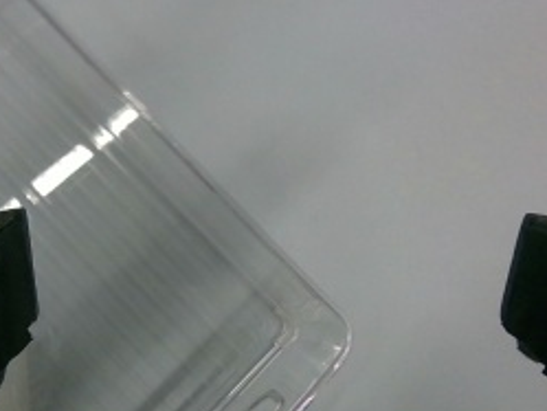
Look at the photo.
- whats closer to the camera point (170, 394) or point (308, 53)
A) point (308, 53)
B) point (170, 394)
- B
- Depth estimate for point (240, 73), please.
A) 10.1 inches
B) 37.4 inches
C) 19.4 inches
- A
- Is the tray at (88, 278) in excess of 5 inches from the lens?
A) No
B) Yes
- B
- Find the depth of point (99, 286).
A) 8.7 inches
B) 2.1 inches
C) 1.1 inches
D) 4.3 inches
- A
